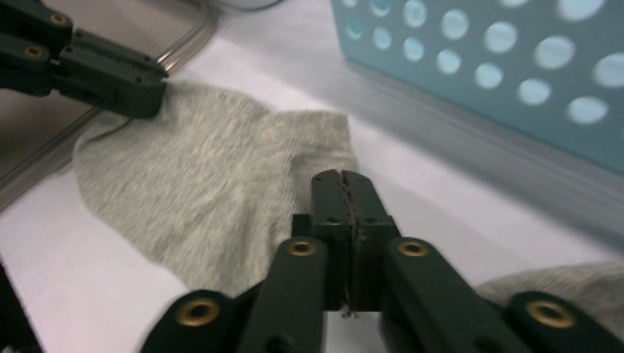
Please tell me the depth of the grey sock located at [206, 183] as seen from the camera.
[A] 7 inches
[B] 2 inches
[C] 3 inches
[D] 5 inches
D
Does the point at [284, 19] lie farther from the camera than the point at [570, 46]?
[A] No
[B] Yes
B
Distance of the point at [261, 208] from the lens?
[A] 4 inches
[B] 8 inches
A
